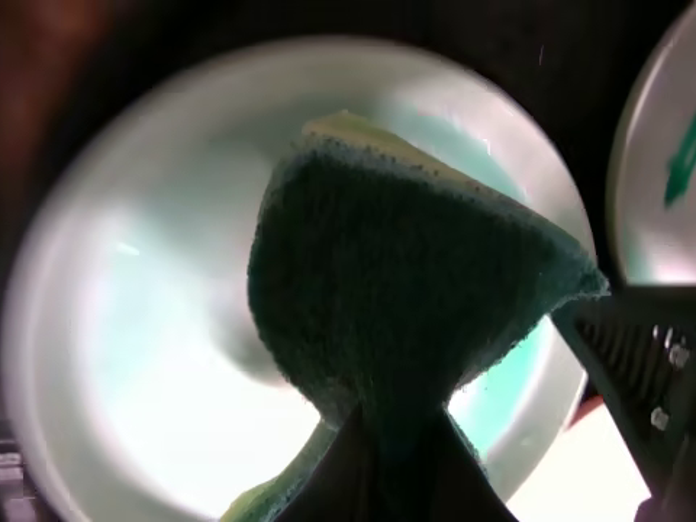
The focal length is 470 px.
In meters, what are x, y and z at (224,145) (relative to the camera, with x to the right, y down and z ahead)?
(-0.037, -0.035, 0.147)

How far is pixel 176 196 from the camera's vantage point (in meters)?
0.145

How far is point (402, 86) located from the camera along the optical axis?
0.151 m

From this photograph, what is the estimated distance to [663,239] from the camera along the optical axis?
0.193 m

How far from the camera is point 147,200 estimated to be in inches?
5.56

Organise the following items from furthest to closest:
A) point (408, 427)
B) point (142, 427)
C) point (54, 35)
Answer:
point (142, 427) > point (54, 35) > point (408, 427)

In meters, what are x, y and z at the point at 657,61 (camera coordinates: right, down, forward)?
(0.111, -0.072, 0.157)

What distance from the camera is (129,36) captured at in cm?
13.6

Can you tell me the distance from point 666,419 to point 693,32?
0.446 ft

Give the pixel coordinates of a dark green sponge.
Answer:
[395,276]

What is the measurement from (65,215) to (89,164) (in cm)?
1.6

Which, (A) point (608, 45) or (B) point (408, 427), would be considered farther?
(A) point (608, 45)

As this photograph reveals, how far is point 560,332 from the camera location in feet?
0.592

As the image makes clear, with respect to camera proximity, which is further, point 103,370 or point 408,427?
point 103,370

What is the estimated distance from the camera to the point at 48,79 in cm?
13.6

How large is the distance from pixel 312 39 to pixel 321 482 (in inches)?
5.10

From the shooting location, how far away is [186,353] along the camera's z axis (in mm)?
156

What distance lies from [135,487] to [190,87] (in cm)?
12.3
